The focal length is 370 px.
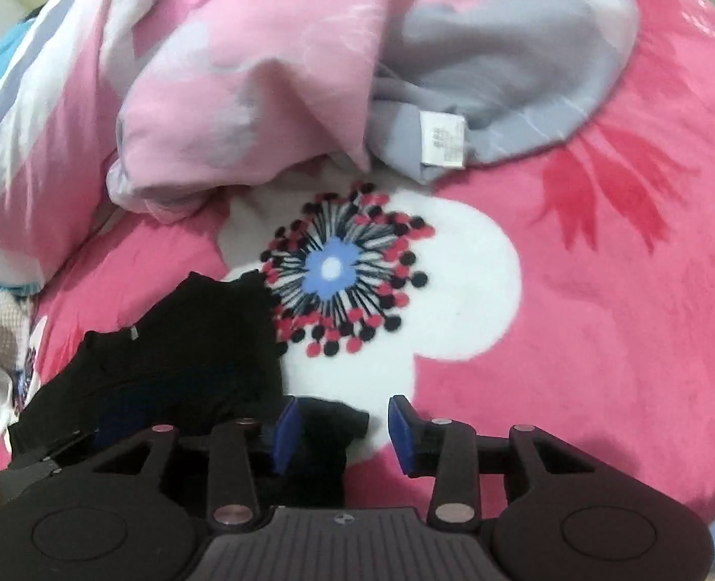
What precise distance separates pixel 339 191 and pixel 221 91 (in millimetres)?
129

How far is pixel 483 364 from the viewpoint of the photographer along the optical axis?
19.8cm

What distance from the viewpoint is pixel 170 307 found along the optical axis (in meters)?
0.319

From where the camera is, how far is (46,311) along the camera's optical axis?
49.7 cm

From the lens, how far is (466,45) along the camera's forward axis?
21.9cm

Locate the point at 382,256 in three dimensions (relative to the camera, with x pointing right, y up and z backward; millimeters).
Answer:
(17, 23, -256)

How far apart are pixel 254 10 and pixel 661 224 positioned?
294 mm

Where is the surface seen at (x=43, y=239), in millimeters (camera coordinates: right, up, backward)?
(-438, 80, -394)

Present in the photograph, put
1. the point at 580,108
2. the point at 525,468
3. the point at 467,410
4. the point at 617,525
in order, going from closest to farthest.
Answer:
the point at 617,525, the point at 525,468, the point at 467,410, the point at 580,108

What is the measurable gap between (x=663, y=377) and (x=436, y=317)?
140 mm

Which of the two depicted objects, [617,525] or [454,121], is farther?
[454,121]

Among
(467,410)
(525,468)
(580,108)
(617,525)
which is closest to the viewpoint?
(617,525)

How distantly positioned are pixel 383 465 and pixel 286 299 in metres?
0.138

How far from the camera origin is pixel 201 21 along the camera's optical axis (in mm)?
198

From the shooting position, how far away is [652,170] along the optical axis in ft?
0.656

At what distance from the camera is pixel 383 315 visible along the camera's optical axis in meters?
0.236

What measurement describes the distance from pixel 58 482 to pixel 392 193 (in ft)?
0.873

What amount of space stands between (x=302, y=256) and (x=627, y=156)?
0.855ft

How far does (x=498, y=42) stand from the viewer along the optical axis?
21.6cm

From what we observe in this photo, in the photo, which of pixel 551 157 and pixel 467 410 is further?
pixel 551 157

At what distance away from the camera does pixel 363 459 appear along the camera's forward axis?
197 millimetres

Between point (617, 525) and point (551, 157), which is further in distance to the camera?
point (551, 157)

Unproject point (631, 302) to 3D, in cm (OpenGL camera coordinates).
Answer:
(15.7, -0.4, -17.5)
